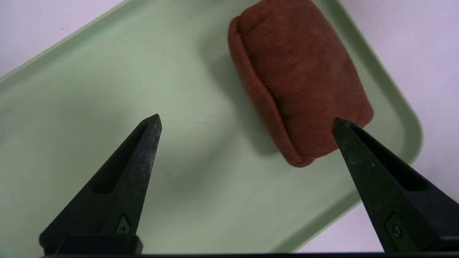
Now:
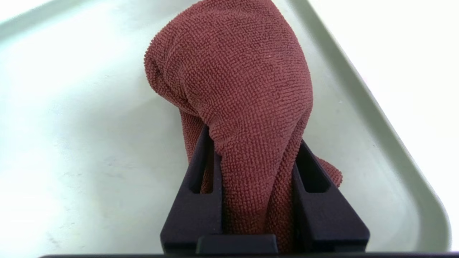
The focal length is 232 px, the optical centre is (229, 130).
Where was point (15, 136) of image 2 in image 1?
[122, 101]
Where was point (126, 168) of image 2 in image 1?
[207, 116]
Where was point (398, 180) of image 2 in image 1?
[390, 107]
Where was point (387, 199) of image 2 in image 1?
[383, 120]
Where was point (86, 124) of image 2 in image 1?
[173, 88]
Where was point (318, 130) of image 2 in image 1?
hidden
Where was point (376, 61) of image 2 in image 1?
[373, 25]
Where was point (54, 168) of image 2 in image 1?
hidden
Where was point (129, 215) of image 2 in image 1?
[214, 148]
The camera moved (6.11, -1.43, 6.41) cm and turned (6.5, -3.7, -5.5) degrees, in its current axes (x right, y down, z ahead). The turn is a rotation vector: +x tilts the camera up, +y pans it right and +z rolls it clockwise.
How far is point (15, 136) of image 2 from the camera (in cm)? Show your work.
In image 1: (122, 101)
Lens distortion: small
Without the rotation = (122, 101) rotated by (-6.5, 3.7, 5.5) degrees = (142, 119)
Disparity in x = 142 − 15 = 127 px
Pixels from centre = 142 − 229 = -87 px
Depth = (focal length × move right − pixels from centre × move ahead) ÷ disparity = (232 × 6.11 − (-87) × 6.41) ÷ 127 = (1417.52 − (-557.67)) ÷ 127 = 1975.19 ÷ 127 = 15.6 cm
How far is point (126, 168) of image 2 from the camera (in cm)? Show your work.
In image 1: (207, 116)
Lens distortion: small
Without the rotation = (207, 116) rotated by (-6.5, 3.7, 5.5) degrees = (222, 141)
Disparity in x = 222 − 126 = 96 px
Pixels from centre = 222 − 229 = -7 px
Depth = (focal length × move right − pixels from centre × move ahead) ÷ disparity = (232 × 6.11 − (-7) × 6.41) ÷ 96 = (1417.52 − (-44.87)) ÷ 96 = 1462.39 ÷ 96 = 15.2 cm
